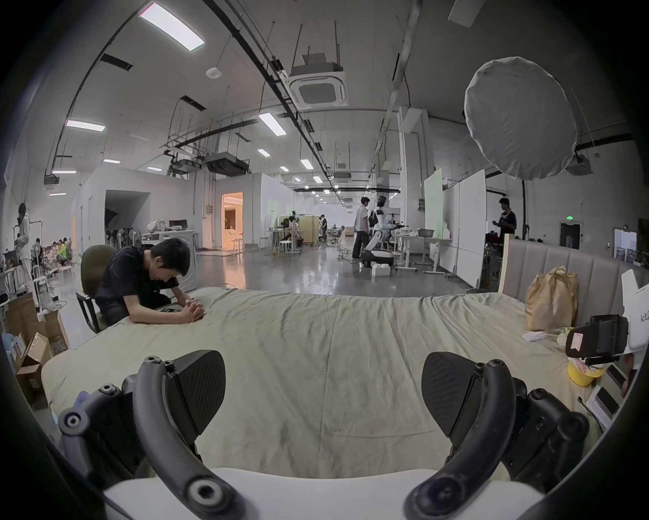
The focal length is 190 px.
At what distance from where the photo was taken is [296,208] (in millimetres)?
7540

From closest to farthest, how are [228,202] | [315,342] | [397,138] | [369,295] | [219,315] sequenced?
[315,342], [219,315], [369,295], [397,138], [228,202]

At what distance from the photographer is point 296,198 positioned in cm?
754.7

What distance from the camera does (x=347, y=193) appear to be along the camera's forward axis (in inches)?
283.79

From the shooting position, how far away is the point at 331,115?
5334mm

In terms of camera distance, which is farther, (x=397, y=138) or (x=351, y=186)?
(x=351, y=186)

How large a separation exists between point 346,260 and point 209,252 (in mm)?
4853

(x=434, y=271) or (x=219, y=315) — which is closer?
(x=219, y=315)

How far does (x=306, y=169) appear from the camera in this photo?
7316 millimetres

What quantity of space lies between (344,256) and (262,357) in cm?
484.9

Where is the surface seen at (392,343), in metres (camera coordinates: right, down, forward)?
(0.221, 0.268, 0.569)

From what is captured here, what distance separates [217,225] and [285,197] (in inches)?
115.97

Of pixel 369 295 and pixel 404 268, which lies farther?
pixel 404 268

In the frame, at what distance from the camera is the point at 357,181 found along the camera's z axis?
24.247ft

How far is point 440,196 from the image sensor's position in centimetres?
330.8

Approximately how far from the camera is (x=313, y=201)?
7478 millimetres

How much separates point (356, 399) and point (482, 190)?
9.929 ft

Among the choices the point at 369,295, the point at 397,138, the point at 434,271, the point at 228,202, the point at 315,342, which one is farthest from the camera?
the point at 228,202

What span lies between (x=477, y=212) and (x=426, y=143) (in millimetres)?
4187

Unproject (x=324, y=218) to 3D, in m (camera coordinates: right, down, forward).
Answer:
(-0.016, -1.566, 7.086)

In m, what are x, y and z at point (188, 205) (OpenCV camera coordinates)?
(-5.253, -2.134, 6.020)

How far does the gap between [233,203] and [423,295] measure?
23.452 ft

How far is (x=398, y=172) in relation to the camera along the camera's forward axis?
253.79 inches
